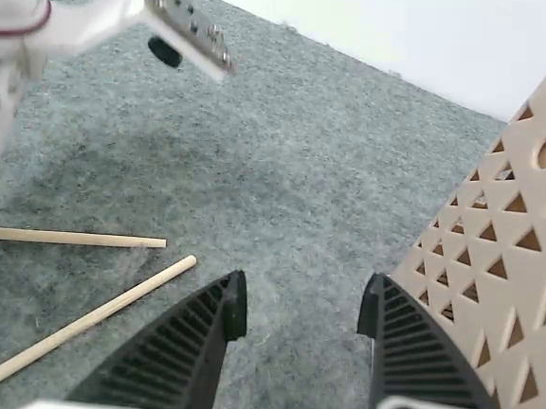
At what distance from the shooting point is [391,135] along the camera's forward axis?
29.2 centimetres

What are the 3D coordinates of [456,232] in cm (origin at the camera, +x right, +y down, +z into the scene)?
(7.1, 1.1, 16.8)

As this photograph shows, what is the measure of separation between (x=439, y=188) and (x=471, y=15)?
0.423 ft

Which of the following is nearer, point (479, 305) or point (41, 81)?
point (479, 305)

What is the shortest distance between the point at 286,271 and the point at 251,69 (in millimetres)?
156

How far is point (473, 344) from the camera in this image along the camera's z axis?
0.422 feet

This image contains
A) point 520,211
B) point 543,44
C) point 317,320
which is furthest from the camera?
point 543,44

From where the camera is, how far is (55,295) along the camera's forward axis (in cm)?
18.4

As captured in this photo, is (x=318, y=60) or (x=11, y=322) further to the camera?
(x=318, y=60)

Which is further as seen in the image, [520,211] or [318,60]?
[318,60]

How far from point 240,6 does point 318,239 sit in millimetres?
217

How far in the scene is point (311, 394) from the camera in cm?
18.1

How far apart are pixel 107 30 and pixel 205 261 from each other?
0.110 m

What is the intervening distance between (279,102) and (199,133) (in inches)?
2.50

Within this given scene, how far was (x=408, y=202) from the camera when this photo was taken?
0.259m

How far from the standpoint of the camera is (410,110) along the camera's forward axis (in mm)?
313

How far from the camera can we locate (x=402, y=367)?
3.76 inches

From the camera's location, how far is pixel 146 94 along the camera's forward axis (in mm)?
261

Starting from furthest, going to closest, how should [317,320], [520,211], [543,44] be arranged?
[543,44] → [317,320] → [520,211]

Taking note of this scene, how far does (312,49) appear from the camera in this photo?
331 millimetres

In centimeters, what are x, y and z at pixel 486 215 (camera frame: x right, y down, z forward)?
(7.3, 0.4, 14.8)

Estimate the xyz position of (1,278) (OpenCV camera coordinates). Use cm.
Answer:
(-11.7, 3.2, 18.4)

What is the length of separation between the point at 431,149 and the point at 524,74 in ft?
0.325
